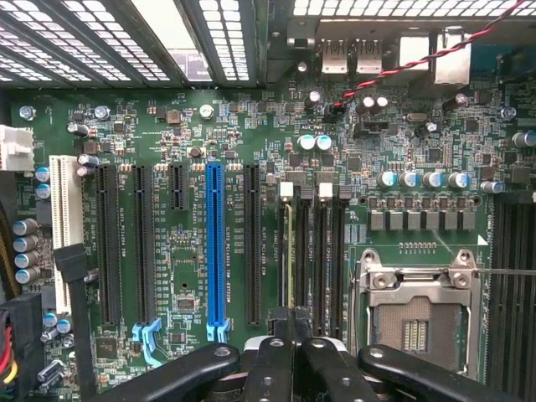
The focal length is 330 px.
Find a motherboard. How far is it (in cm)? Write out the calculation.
Position in the image: (219, 207)
Edges: (35, 246), (492, 227)
Size in the image = sqrt((492 - 35)**2 + (246 - 227)**2) = 457 px
Physical size ~ 26.5 cm
Depth = focal length * physical size / size in the image = 330 * 26.5 / 457 = 19.1 cm
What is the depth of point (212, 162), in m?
0.19
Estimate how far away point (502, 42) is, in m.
0.17
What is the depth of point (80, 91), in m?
0.18
